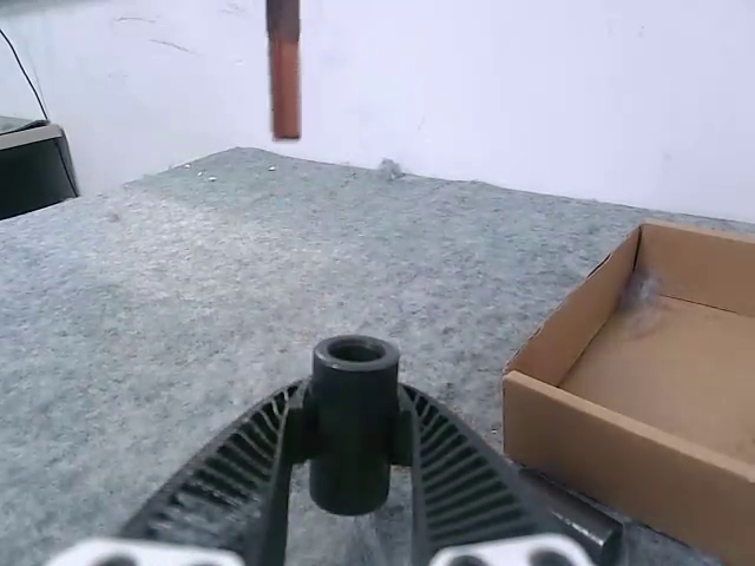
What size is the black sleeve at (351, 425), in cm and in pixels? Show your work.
Actual size ≈ 3.9 cm
Edge pixels: (350, 335), (352, 514)
Size in the image = sqrt((352 - 350)^2 + (514 - 335)^2) = 179 px
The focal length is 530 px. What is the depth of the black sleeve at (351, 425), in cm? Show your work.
Distance from the camera = focal length * actual size / size in the image = 530 * 3.9 / 179 = 11.5 cm
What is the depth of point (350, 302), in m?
0.324
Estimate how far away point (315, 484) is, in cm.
11.9
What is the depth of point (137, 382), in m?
0.271
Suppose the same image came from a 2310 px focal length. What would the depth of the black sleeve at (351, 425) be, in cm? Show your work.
Distance from the camera = focal length * actual size / size in the image = 2310 * 3.9 / 179 = 50.3 cm
